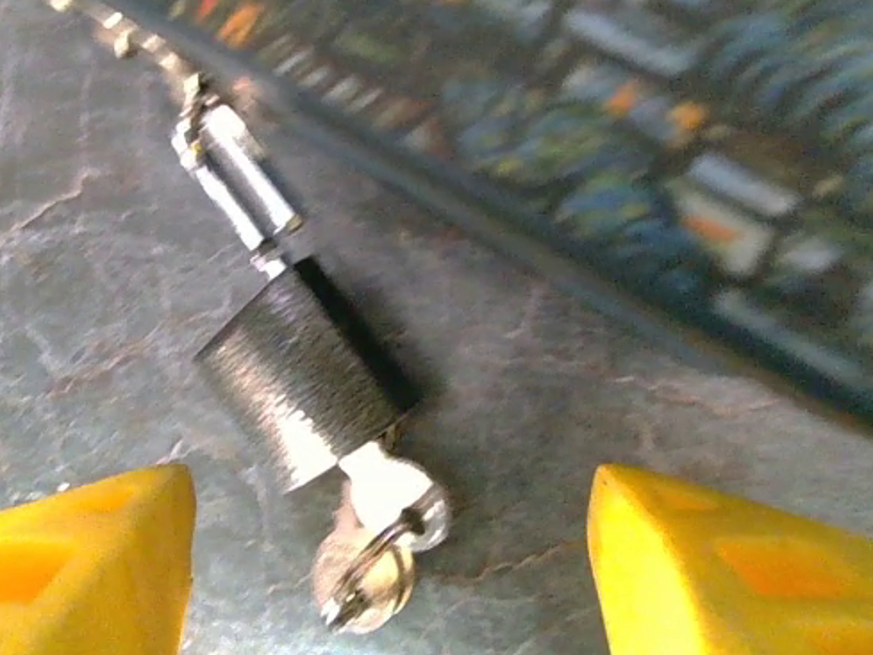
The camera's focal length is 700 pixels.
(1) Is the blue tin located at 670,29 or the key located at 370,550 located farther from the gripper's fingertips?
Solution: blue tin
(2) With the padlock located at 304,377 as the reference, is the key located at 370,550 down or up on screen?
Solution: down
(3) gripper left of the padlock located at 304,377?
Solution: No.
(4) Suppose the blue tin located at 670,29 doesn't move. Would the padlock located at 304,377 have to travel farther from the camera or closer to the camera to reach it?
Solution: closer
